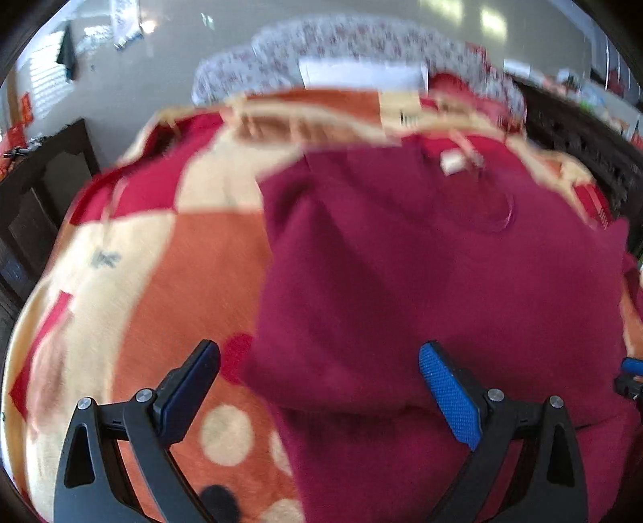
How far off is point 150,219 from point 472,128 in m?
0.52

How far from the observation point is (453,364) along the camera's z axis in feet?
0.27

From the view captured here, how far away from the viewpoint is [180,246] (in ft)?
0.59

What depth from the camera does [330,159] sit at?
0.587 feet

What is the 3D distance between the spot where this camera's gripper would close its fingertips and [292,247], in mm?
51

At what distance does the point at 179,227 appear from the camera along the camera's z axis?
188 millimetres

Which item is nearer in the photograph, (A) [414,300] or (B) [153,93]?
(A) [414,300]

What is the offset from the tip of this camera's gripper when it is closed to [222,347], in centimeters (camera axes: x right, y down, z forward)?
(-6.0, 1.3, 1.0)

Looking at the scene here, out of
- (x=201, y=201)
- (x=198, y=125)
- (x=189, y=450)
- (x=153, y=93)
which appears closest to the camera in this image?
(x=189, y=450)

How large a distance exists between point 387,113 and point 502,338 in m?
0.41

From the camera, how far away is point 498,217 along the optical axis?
175 millimetres

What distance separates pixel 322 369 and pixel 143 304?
139 millimetres

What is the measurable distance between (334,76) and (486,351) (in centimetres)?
76.3

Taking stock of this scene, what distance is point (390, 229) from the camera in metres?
0.15

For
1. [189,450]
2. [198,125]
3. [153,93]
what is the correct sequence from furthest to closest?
[153,93], [198,125], [189,450]

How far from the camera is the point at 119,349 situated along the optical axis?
12.3 centimetres

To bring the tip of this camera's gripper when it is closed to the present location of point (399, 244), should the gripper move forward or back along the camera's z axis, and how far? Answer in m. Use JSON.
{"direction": "forward", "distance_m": 0.020}

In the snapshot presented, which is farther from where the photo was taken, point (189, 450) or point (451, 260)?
point (451, 260)

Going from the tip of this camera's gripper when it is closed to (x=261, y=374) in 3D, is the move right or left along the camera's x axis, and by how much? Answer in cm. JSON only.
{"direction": "left", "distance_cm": 2.8}

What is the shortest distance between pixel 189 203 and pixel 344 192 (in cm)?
14.1

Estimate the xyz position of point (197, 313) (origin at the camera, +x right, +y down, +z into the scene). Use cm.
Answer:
(-8.2, 2.9, 15.0)

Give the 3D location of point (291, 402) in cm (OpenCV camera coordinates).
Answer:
(-1.3, 6.0, 10.1)

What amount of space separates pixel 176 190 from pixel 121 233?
76mm

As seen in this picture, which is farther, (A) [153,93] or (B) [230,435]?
(A) [153,93]

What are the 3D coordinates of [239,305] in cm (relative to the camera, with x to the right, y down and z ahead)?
(-5.3, 2.3, 15.7)

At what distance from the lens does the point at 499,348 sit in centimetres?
11.6

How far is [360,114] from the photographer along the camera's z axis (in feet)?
1.20
